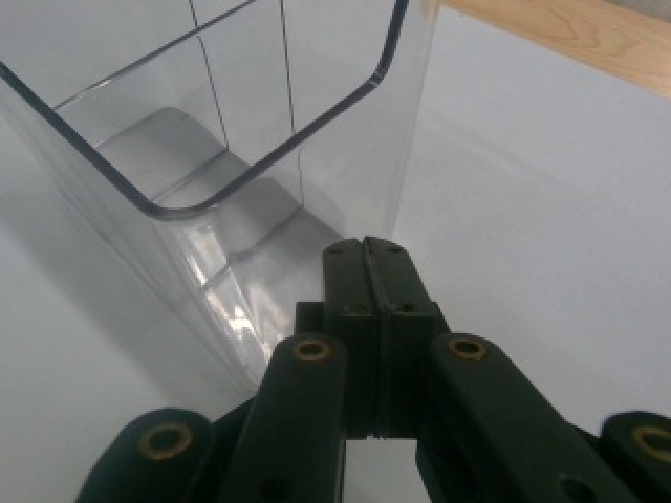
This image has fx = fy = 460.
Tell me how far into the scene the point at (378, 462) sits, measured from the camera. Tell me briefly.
Relative to the camera, the point at (378, 462) sits at a depth of 12.3 centimetres.
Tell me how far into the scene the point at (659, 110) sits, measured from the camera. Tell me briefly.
Relative to the camera, the point at (659, 110) sits at a depth of 20.1 centimetres.
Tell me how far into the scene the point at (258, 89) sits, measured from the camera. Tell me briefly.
Relative to the camera, the point at (258, 89) sits at a depth of 20.8 centimetres.
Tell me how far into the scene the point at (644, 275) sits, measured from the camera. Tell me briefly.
Relative to the camera, the point at (644, 275) sits at a depth of 15.5 centimetres.
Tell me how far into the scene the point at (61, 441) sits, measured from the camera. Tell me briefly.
Relative to the camera, the point at (61, 441) sits at a depth of 12.4 centimetres.
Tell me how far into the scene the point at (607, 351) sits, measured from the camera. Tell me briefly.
Relative to the camera, the point at (607, 351) sits at a depth of 14.0 centimetres.
